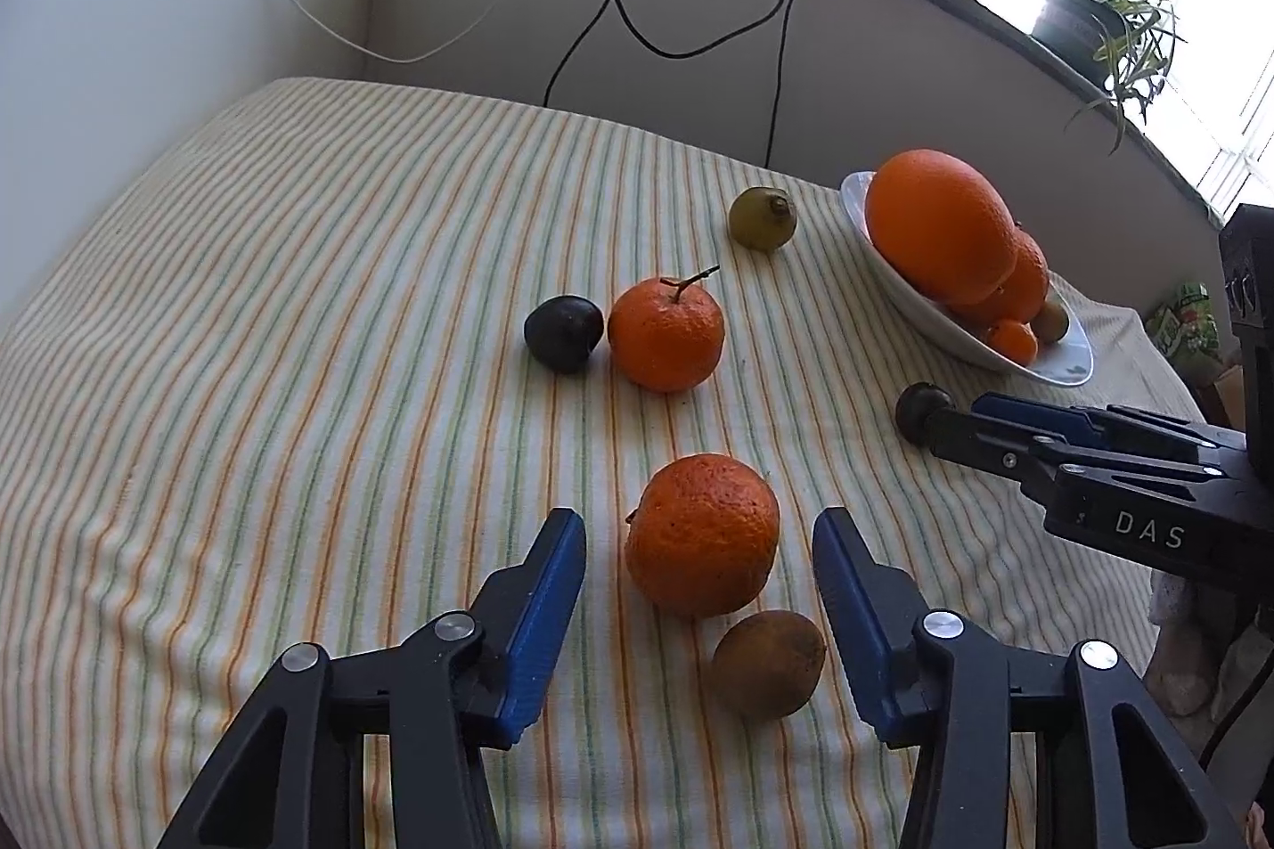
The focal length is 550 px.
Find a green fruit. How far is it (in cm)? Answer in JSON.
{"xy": [763, 218], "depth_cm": 24.5}
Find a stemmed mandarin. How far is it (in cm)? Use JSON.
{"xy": [666, 335], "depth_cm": 16.2}
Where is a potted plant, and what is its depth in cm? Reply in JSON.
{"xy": [1104, 10], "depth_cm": 37.3}
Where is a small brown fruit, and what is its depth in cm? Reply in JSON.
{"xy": [770, 665], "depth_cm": 10.4}
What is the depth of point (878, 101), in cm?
47.9
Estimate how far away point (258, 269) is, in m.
0.151
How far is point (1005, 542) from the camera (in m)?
0.180
